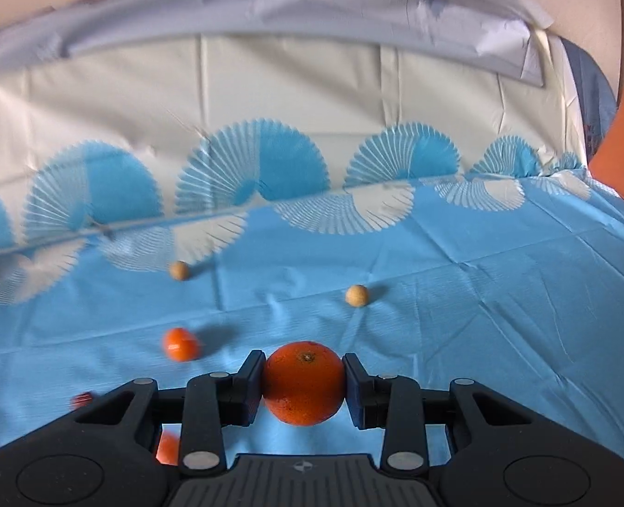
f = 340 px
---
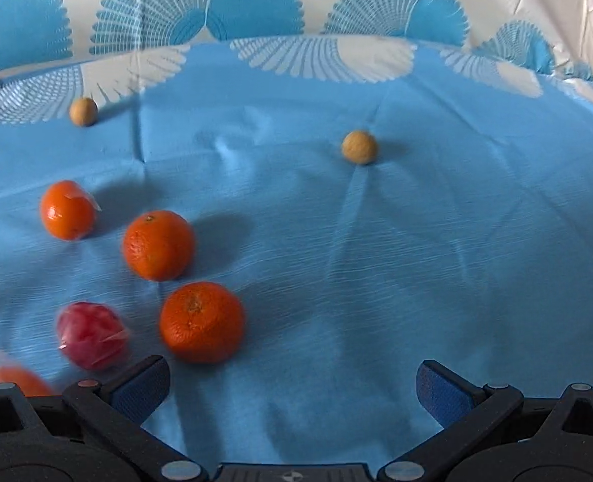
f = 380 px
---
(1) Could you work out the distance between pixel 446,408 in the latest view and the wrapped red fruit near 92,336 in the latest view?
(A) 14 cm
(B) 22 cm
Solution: (A)
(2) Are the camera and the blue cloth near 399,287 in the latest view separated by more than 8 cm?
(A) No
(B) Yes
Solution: (B)
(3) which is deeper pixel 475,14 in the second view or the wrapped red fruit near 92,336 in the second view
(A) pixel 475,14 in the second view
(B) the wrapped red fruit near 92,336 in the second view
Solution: (A)
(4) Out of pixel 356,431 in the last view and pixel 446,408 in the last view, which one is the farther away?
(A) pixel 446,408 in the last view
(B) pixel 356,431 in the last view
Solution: (B)
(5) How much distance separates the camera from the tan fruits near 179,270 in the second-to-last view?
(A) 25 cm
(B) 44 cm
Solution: (B)
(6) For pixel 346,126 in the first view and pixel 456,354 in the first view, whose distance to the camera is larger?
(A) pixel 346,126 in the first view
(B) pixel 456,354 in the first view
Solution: (A)
